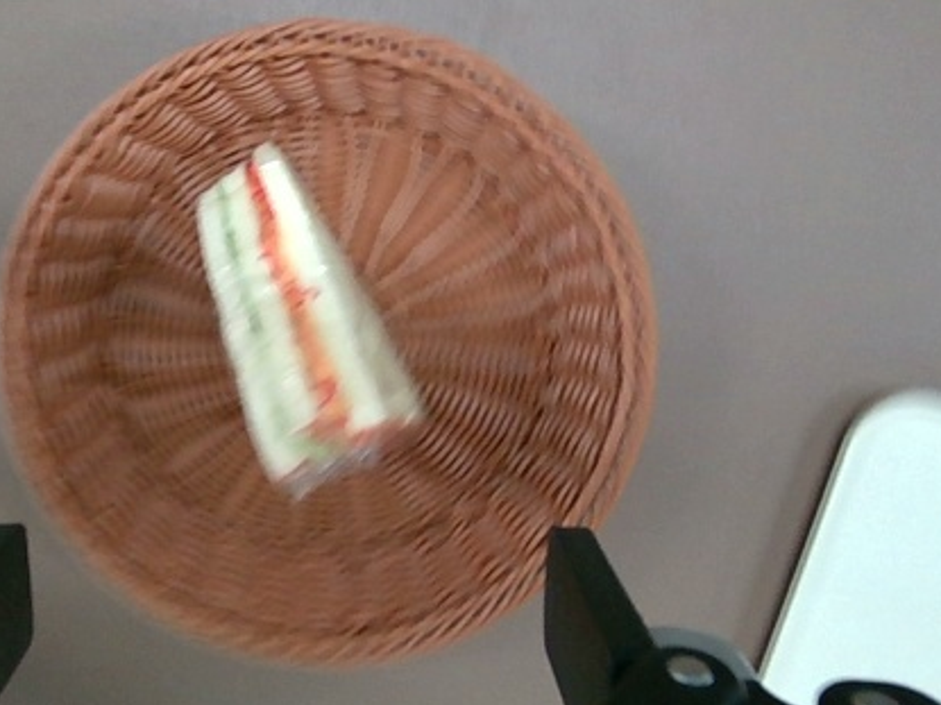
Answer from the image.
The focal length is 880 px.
**Question:** If the basket at pixel (536,225) were picked up and set down at the sandwich at pixel (298,327), which way would it have moved across the image: left or right?
**Answer:** left

**Question:** The gripper's maximum opening is 5.2 inches. Is the sandwich at pixel (298,327) too wide to go between the fingers? Return a boolean.
**Answer:** false

